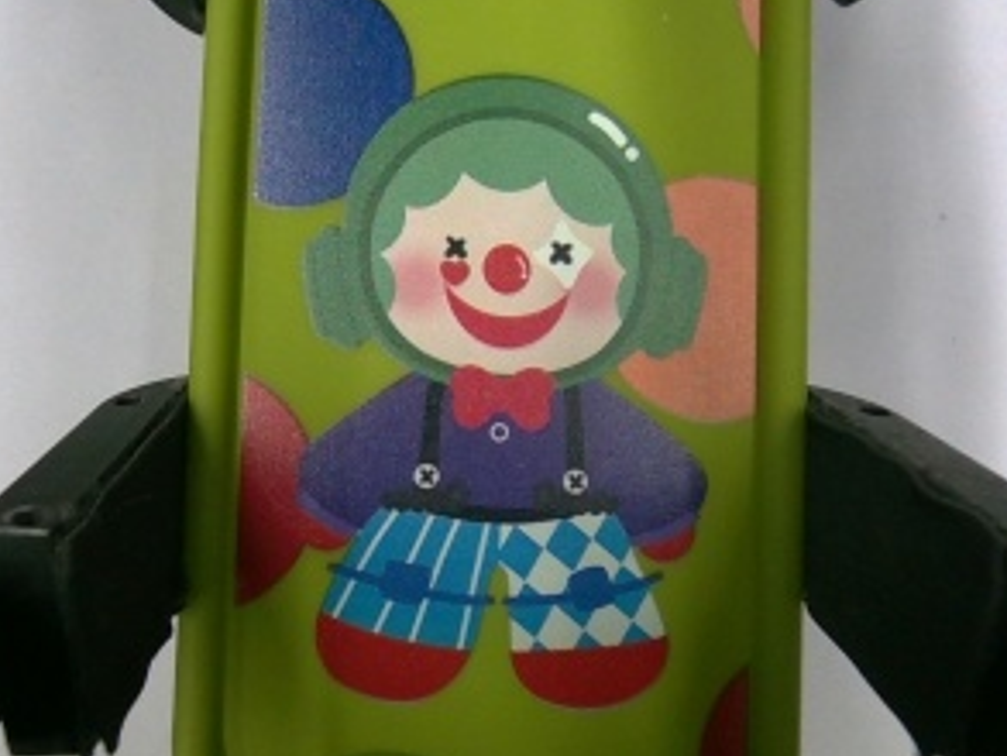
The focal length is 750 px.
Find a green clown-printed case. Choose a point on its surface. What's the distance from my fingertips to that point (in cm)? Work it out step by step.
Where the fingertips would meet: pixel (471, 407), depth ≈ 11.2 cm
Green clown-printed case: pixel (496, 369), depth ≈ 7.8 cm
Ahead = object depth - fingertip depth = 7.8 - 11.2 = -3.4 cm
Right of the fingertips ≈ 0.0 cm
Down from the fingertips ≈ -0.6 cm
Total distance = √(ahead² + right² + down²) = √((-3.4)² + 0.0² + (-0.6)²) = 3.5 cm
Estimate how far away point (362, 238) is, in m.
0.08
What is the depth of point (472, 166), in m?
0.08
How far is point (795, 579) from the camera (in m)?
0.08
